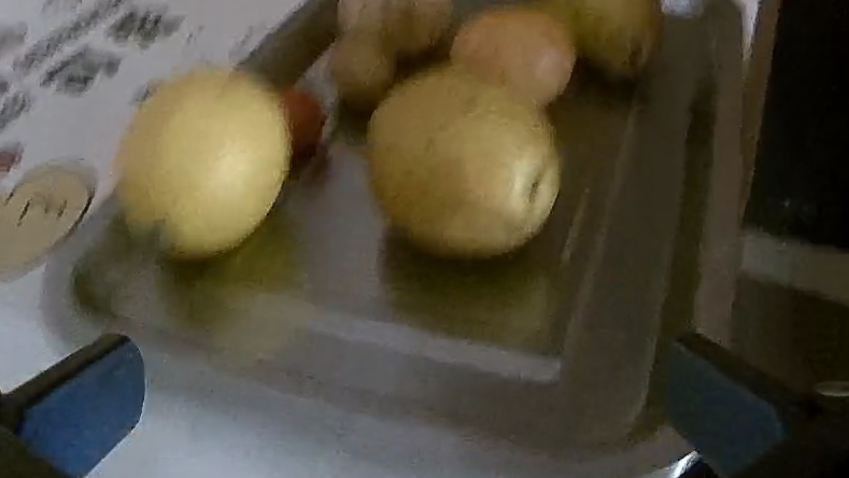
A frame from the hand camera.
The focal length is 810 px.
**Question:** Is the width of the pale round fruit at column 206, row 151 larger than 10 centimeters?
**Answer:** Nope.

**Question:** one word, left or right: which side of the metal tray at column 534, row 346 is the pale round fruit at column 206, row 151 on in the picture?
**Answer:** Left.

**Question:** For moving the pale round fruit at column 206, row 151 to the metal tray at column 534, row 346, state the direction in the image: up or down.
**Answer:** Down.

